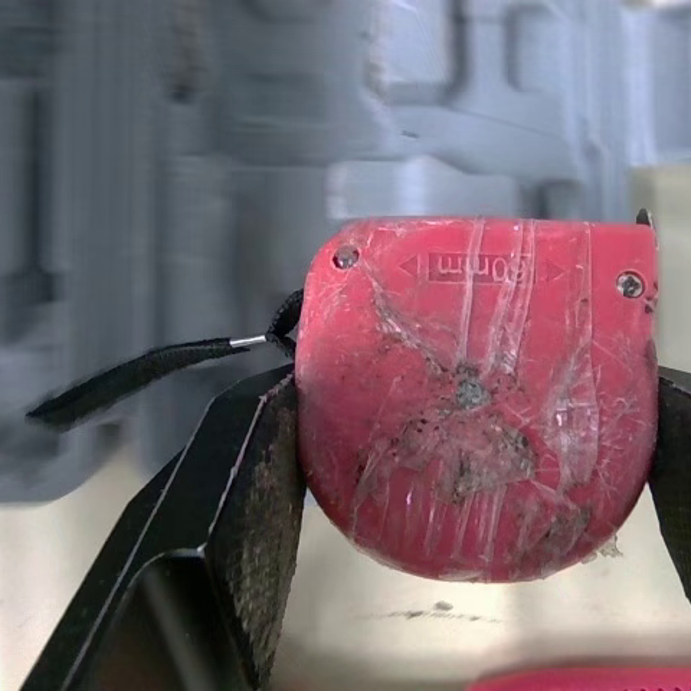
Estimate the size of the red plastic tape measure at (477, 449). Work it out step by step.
Real size ≈ 5.4 cm
Opposite edges: (477, 219), (477, 580)
Size in pixels = 580 − 219 = 361 px
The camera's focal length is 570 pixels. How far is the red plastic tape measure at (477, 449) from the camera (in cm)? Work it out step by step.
Depth = focal length × real size / size in pixels = 570 × 5.4 / 361 = 8.5 cm
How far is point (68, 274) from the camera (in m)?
0.142
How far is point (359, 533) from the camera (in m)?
0.083
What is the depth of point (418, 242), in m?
0.088
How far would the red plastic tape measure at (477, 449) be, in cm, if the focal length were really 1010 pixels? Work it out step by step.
Depth = focal length × real size / size in pixels = 1010 × 5.4 / 361 = 15.1 cm
